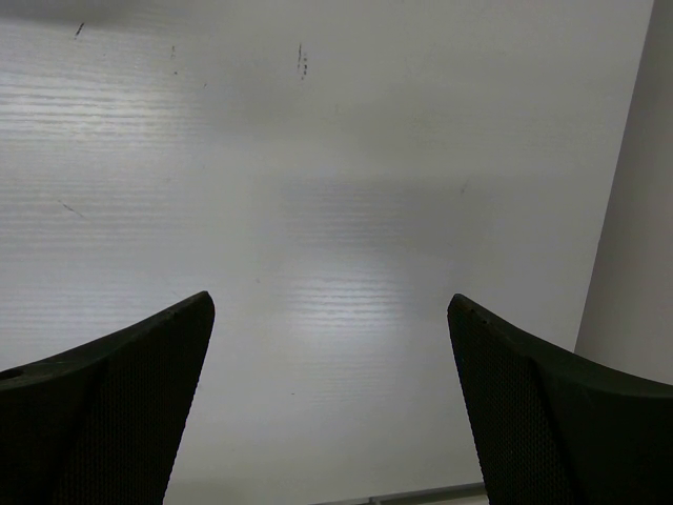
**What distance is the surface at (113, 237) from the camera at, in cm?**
24.7 cm

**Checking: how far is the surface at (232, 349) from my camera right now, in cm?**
28.3 cm

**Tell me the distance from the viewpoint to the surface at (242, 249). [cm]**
26.5 cm

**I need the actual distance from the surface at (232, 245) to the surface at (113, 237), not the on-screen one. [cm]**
7.0 cm

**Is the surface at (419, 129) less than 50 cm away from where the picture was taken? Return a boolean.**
True

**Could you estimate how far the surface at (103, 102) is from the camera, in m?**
0.225 m

